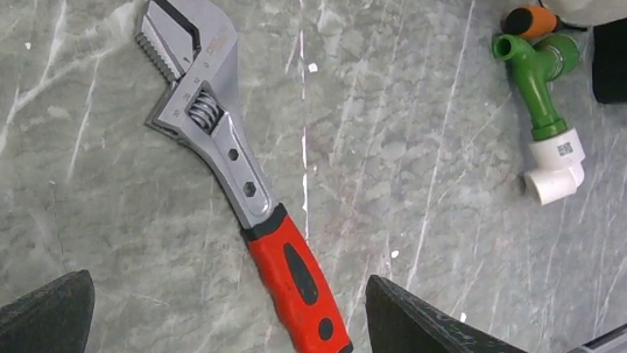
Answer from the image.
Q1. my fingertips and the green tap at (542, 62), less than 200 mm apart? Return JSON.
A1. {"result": false}

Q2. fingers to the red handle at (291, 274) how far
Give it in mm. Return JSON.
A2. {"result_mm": 135}

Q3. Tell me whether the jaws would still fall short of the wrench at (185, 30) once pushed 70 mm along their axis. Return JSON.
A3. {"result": true}

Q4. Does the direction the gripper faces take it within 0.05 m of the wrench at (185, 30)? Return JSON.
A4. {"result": true}

